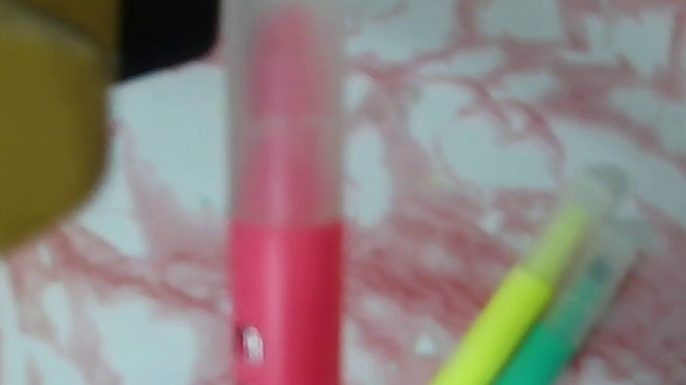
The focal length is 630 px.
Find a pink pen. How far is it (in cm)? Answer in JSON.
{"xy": [284, 30], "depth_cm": 6.9}
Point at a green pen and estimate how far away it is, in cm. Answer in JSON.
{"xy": [539, 361], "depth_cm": 16.9}
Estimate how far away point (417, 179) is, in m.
0.210
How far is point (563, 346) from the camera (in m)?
0.167
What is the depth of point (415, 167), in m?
0.212
